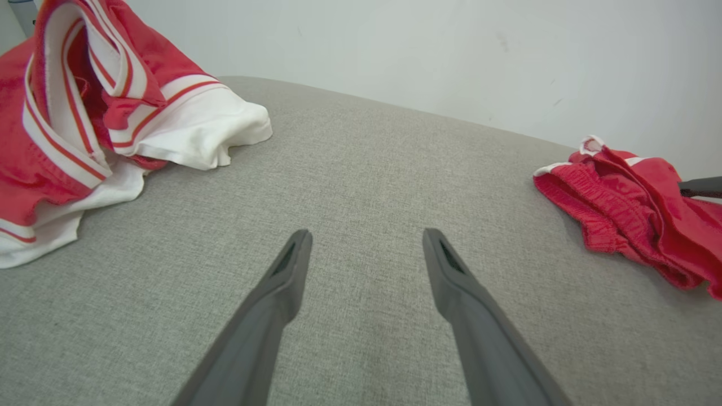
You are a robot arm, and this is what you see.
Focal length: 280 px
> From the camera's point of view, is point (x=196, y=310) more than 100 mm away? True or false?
true
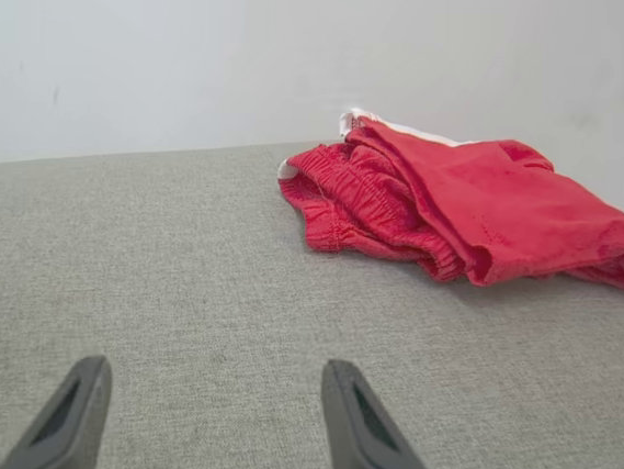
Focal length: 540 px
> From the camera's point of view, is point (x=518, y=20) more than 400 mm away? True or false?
true
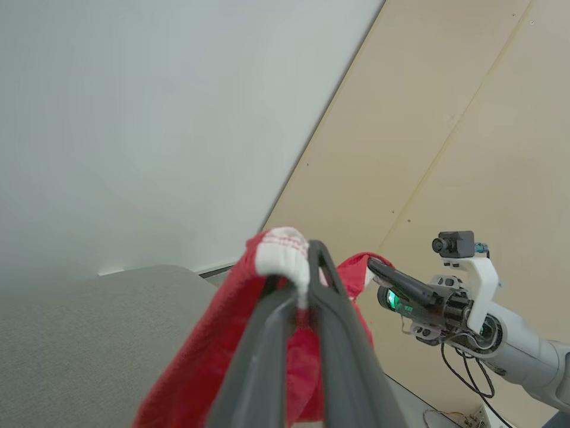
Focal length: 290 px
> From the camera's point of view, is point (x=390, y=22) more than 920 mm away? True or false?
true
